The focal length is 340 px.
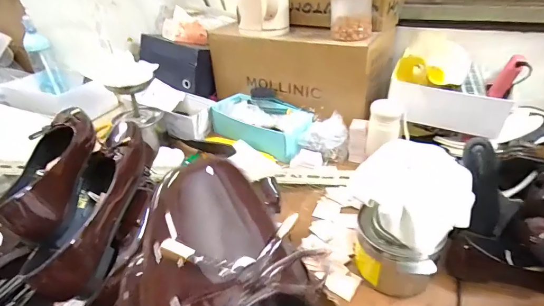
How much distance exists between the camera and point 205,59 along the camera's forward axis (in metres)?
1.065

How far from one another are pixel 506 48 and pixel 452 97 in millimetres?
287

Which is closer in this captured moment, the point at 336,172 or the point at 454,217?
the point at 454,217

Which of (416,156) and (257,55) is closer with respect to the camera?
(416,156)

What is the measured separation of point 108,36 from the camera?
112.4cm

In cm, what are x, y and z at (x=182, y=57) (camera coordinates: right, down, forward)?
(-30.2, -32.3, 115.1)

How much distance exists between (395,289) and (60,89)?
1287 mm

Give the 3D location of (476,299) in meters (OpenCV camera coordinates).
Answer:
(0.332, 0.237, 0.551)

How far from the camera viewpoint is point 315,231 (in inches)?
27.17

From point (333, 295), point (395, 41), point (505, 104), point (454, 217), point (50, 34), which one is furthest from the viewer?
point (50, 34)

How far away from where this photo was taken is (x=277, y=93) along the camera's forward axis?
1.004m

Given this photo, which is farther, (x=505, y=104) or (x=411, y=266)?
(x=505, y=104)

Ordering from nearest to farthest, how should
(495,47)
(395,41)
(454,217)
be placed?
(454,217), (495,47), (395,41)

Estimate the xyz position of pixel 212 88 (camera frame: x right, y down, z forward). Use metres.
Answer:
(-0.199, -0.216, 1.144)

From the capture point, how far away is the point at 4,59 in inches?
54.73

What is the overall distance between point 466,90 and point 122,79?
1068 millimetres

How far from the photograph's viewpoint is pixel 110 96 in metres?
1.206

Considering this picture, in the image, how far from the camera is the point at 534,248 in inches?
21.43

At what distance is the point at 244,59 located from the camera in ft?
3.537

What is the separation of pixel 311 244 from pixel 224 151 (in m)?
0.354

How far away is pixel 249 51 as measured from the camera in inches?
42.03

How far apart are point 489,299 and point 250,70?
0.858m

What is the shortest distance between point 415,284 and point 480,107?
1.449 ft
